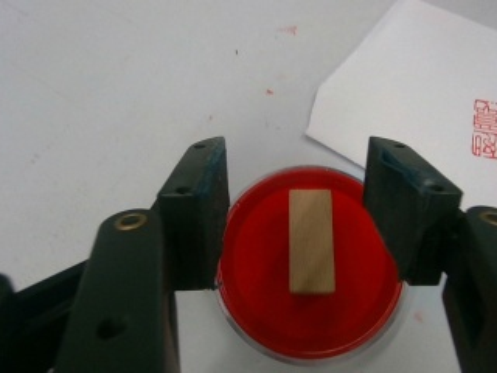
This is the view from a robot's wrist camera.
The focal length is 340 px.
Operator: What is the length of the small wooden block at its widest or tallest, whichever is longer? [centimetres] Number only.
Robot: 3.5
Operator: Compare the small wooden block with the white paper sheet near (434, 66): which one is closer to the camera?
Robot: small wooden block
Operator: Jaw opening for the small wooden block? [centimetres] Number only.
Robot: 1.5
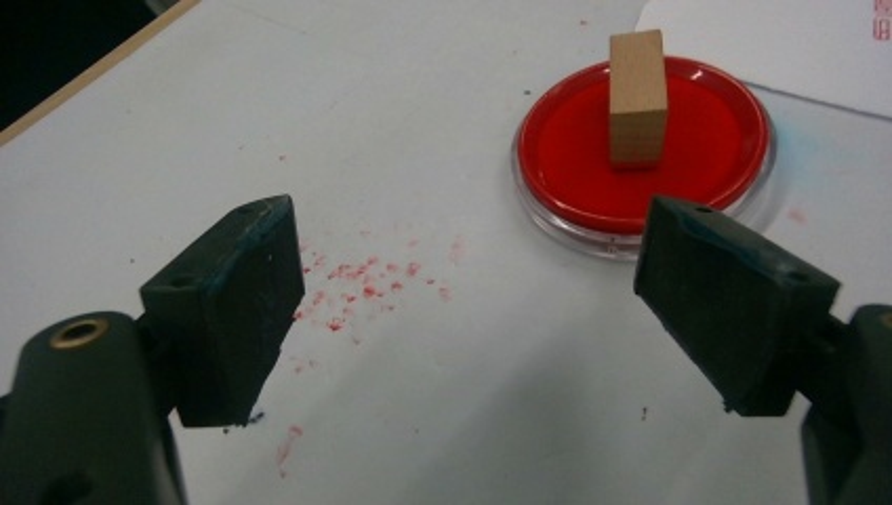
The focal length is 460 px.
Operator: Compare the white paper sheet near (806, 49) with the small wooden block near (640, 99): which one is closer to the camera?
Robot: small wooden block
